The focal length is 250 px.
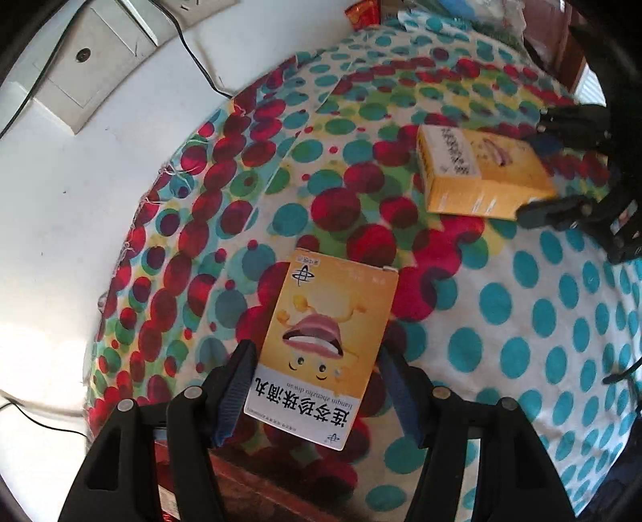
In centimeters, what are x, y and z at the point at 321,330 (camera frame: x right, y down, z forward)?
(0.2, 2.3, 10.4)

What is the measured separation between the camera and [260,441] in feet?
0.404

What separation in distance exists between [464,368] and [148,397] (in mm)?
223

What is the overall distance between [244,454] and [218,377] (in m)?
0.085

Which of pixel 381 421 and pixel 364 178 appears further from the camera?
pixel 364 178

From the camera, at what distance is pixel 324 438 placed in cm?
9.2

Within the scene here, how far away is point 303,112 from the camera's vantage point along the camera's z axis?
0.181 meters

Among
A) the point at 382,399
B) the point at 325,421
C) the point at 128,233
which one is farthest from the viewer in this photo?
the point at 128,233

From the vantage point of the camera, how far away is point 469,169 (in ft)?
0.334

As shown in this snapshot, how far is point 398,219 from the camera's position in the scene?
139 millimetres

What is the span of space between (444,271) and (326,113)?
0.157 meters

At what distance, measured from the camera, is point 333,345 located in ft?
0.333

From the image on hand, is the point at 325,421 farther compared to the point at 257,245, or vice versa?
the point at 257,245

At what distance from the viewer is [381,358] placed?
0.350 feet

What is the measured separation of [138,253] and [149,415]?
0.504ft

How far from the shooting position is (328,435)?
0.092 meters

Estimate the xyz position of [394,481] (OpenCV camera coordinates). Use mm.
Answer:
(45, 117, 99)

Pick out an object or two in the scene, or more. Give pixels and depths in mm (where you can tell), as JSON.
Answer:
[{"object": "red bowl", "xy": [257, 490]}, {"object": "spotty cloth", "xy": [522, 341], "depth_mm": 103}]
